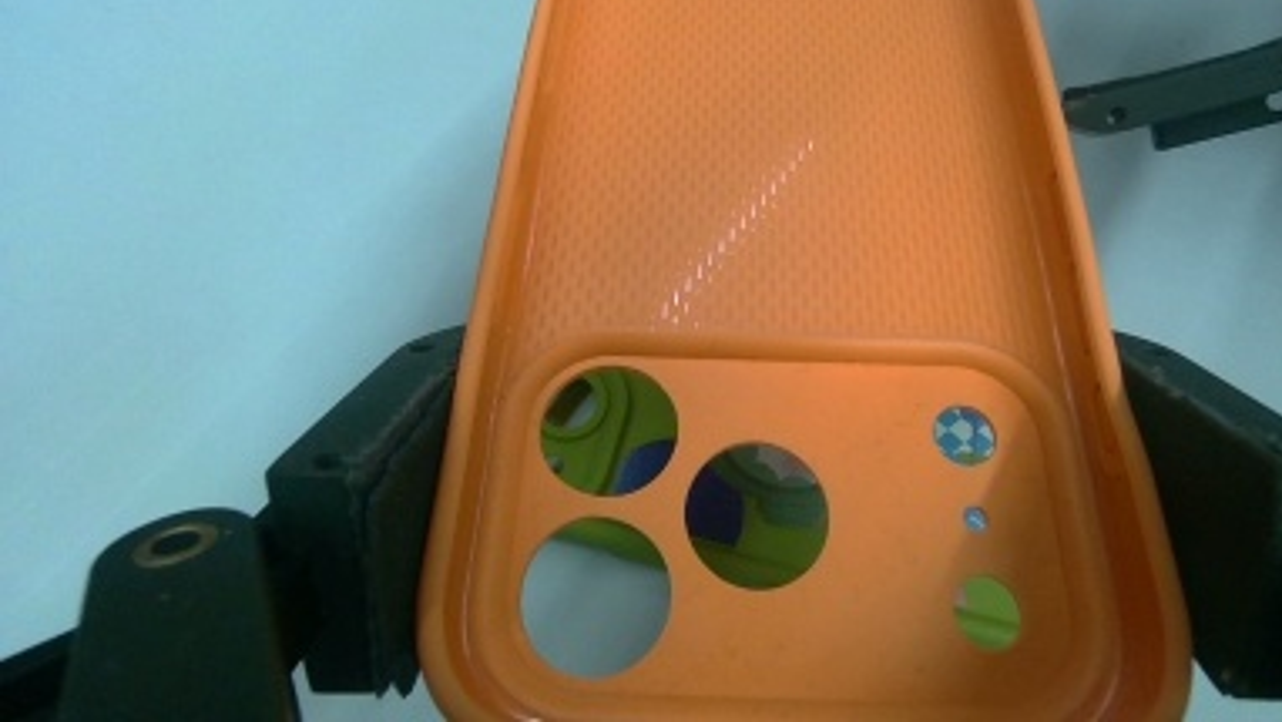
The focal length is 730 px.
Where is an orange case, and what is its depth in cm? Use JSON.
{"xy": [786, 226], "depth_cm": 9.1}
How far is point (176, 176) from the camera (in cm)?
19.9
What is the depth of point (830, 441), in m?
0.079
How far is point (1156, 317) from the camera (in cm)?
19.2
